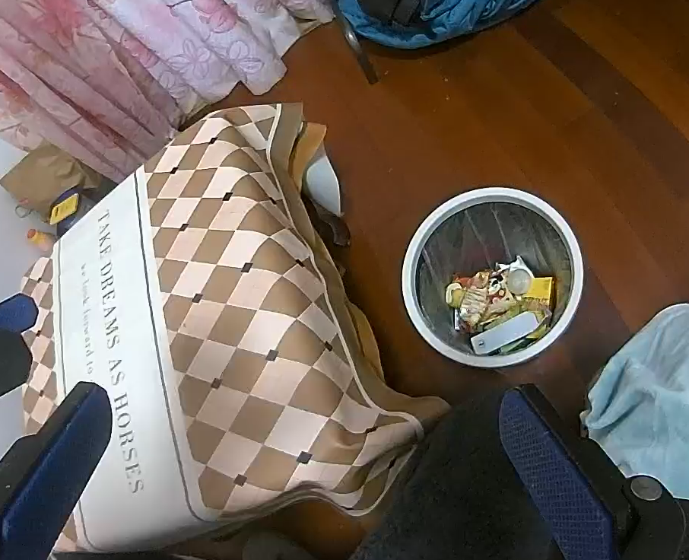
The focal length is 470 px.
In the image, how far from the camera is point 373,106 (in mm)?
1125

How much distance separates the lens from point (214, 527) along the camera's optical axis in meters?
0.513

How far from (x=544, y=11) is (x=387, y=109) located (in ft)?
1.691

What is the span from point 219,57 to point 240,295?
3.099 feet

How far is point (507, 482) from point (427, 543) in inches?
3.19

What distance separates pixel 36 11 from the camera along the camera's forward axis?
2.630 ft

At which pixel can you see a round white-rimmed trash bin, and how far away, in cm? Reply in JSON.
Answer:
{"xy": [417, 300], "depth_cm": 63.4}

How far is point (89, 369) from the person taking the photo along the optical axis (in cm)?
62.6

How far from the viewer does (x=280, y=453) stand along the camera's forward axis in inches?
18.17

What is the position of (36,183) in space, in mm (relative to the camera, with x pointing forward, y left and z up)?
(1259, 993, 303)

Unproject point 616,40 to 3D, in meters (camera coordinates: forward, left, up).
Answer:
(0.888, -0.676, 0.561)

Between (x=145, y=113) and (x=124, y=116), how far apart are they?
0.082 meters

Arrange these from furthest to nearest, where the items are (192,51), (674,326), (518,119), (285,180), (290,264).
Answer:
(192,51) > (518,119) > (285,180) > (290,264) > (674,326)

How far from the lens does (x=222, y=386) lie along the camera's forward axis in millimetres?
518

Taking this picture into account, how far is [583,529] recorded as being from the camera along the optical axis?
6.9 cm

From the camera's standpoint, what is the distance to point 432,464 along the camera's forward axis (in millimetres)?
388

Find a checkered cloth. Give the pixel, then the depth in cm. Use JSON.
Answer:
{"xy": [225, 300], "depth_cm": 55.7}

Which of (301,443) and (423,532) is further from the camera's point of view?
(301,443)

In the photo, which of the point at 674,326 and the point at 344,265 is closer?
the point at 674,326
